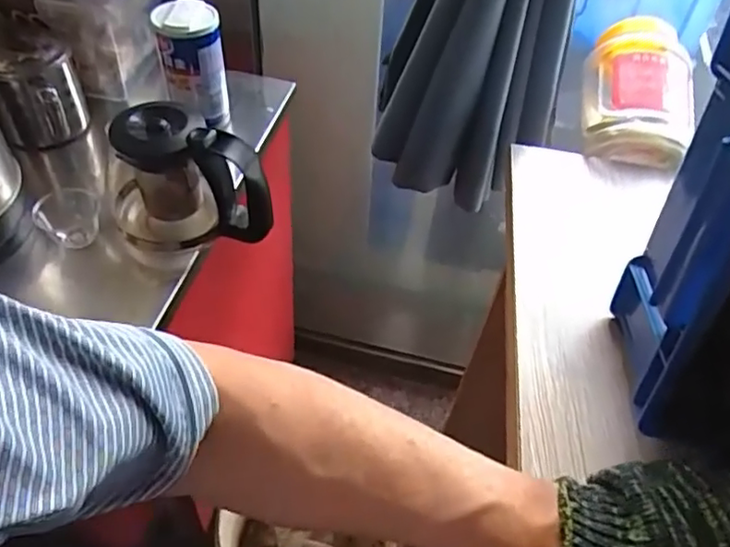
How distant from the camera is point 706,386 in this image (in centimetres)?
36.3

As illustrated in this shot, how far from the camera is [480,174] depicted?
0.690 meters

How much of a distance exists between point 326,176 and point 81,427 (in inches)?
41.98

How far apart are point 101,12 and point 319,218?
0.814 metres

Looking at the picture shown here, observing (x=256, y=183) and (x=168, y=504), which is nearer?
(x=256, y=183)

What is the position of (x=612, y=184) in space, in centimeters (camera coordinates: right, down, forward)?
(25.1, -9.1, 60.7)

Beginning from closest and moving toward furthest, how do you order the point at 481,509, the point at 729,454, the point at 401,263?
the point at 481,509 → the point at 729,454 → the point at 401,263

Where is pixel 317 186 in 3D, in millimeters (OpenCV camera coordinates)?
(-104, -189, 1322)

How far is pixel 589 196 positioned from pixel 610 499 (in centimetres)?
33.7

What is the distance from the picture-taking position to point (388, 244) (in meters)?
1.429

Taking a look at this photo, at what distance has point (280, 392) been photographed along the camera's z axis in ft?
1.103

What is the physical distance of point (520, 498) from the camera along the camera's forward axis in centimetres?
33.5

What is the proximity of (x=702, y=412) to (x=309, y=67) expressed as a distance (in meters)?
0.826

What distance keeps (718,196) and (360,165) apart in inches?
39.25

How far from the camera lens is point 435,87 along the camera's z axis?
61.4cm

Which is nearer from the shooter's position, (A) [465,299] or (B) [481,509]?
(B) [481,509]

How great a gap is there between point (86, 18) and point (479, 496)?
1.905 feet

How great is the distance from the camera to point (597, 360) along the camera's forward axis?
1.528ft

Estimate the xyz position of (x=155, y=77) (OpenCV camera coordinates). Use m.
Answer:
(-0.250, -0.234, 0.731)

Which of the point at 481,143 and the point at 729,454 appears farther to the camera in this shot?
the point at 481,143

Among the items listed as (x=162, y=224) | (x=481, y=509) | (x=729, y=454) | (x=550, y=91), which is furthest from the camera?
(x=550, y=91)

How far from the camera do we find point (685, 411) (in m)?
0.373

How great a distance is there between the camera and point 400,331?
5.046 feet
